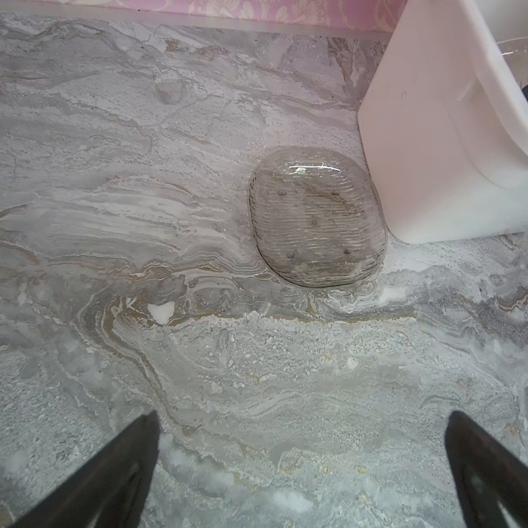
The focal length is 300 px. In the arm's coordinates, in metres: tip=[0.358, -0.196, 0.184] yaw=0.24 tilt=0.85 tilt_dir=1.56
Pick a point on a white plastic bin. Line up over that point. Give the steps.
White plastic bin: pixel (474, 173)
Spot straight below the gripper: (244, 396)
Gap right in the image ~ 0.144 m
Gap up in the image ~ 0.144 m
Image right, in the arm's axes = (cos(yaw), sin(yaw)) = (cos(0.24), sin(0.24)) = (0.971, 0.238)
Image up, in the arm's axes = (-sin(yaw), cos(yaw)) = (-0.238, 0.971)
Move = gap right * image right + gap up * image up = 0.144 * (0.971, 0.238) + 0.144 * (-0.238, 0.971) = (0.106, 0.174) m
New position = tip + move = (0.358, -0.196) + (0.106, 0.174) = (0.464, -0.022) m
Distance to move = sqrt(0.106**2 + 0.174**2) = 0.204 m
Lined up to begin with (within 0.02 m)? 0.204 >= 0.02, so no
